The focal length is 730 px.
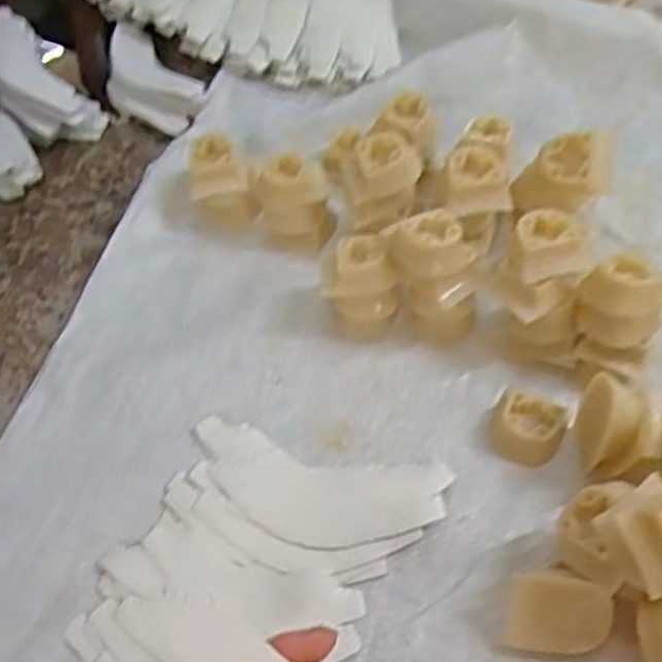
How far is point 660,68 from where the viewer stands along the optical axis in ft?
1.87

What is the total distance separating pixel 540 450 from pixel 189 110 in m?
0.37

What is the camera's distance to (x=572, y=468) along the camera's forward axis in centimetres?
38.7

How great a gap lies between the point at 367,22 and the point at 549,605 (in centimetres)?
47.4

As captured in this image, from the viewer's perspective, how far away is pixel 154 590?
355 millimetres

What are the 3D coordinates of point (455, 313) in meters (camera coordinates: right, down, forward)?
(0.073, -0.007, 0.437)

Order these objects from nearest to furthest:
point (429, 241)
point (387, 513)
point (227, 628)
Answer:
point (227, 628) → point (387, 513) → point (429, 241)

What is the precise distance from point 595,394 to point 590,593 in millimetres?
111

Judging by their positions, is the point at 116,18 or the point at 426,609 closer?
the point at 426,609

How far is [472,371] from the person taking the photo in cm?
43.5

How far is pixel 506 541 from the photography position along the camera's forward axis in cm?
36.7

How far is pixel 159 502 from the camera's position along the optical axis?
0.39 m

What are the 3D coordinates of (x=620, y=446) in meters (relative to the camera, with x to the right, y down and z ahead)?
(0.147, 0.061, 0.371)

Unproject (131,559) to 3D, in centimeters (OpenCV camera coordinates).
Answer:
(-10.4, 12.1, 36.4)

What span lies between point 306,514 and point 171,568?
0.07 meters

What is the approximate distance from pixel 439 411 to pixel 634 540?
14.2cm

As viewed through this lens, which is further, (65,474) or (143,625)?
(65,474)

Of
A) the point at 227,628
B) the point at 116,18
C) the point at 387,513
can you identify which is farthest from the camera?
the point at 116,18

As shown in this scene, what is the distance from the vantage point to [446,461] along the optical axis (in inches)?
15.64

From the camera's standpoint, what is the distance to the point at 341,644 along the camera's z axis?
33.4 centimetres

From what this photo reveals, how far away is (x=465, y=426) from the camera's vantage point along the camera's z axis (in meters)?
0.41

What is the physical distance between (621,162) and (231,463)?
13.74 inches

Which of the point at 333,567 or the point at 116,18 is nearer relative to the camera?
the point at 333,567
